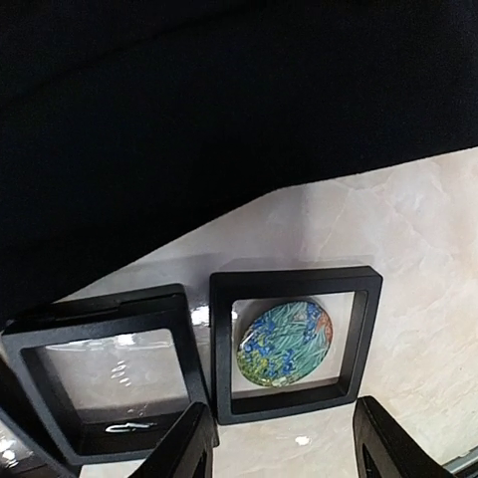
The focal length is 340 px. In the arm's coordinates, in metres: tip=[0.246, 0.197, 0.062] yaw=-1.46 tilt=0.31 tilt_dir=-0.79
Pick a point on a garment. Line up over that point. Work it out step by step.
Garment: at (119, 123)
Where the gripper would land: (254, 351)
Error right in the picture ≈ -0.041 m
Error up in the picture ≈ 0.087 m
Picture right, in the arm's axes = (cos(yaw), sin(yaw)) = (cos(-1.46), sin(-1.46)) = (0.111, -0.994)
Picture up, in the arm's axes = (-sin(yaw), cos(yaw)) = (0.994, 0.111)
Move = error right × picture right + error up × picture up = -0.041 × (0.111, -0.994) + 0.087 × (0.994, 0.111) = (0.082, 0.050) m
New position = tip + move = (0.246, 0.197) + (0.082, 0.050) = (0.328, 0.247) m
Length of the move = √(0.082² + 0.050²) = 0.096 m
Already lined up (within 0.02 m)? 0.096 ≥ 0.02, so no
